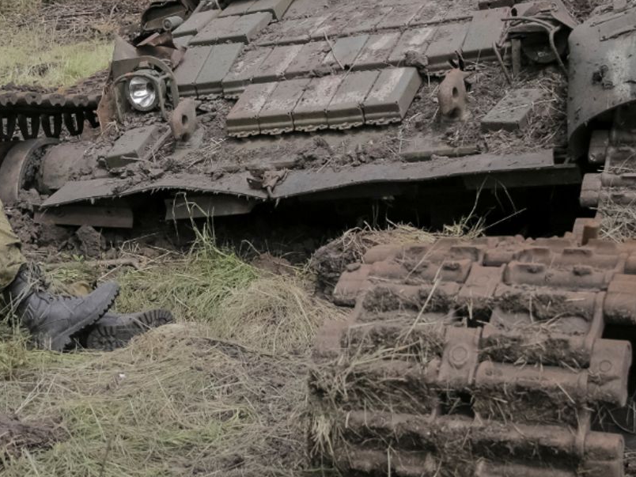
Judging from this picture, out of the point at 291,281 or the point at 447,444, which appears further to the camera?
the point at 291,281

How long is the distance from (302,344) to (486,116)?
125 centimetres

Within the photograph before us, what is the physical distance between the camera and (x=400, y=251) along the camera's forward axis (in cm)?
427

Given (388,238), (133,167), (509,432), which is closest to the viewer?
(509,432)

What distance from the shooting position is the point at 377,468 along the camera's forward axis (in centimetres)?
377

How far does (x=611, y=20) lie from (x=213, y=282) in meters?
2.13

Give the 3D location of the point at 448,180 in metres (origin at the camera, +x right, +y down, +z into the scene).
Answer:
(0.55, -0.25, 5.91)

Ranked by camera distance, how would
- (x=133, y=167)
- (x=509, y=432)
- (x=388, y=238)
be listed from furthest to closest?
(x=133, y=167) > (x=388, y=238) > (x=509, y=432)

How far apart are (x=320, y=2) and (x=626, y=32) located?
241cm

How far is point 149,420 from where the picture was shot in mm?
4955

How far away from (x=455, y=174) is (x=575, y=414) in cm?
227

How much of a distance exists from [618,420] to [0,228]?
2.64m

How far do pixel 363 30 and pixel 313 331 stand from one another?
1773 millimetres

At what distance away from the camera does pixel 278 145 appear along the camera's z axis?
6.51m

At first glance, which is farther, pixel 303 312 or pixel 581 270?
pixel 303 312

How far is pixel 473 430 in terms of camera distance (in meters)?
3.62

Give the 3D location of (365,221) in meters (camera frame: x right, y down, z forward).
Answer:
(0.21, -0.08, 6.28)

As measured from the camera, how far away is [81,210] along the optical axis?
7.02 meters

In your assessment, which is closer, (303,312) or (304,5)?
(303,312)

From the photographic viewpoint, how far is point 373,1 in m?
7.26

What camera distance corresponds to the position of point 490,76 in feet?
20.5

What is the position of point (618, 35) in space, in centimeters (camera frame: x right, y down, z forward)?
(118, -80, 550)

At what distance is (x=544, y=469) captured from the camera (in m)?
3.56
